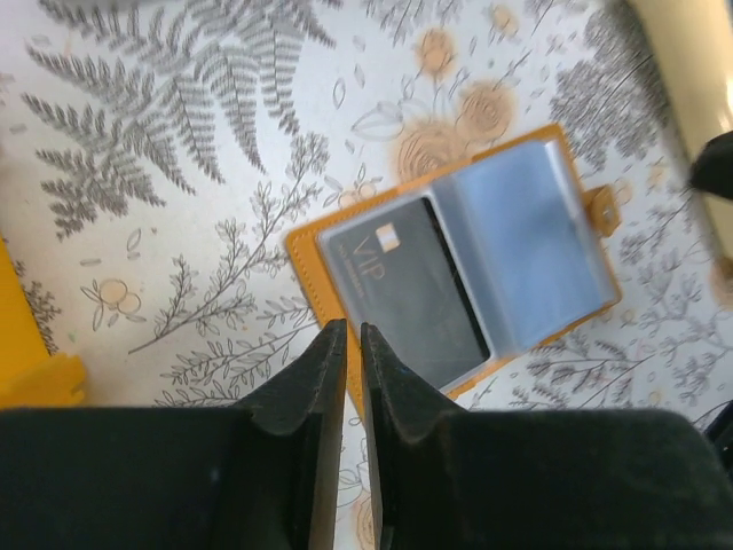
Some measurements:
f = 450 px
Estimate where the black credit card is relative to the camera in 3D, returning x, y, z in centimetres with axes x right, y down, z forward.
(1.5, -0.7, 20.4)

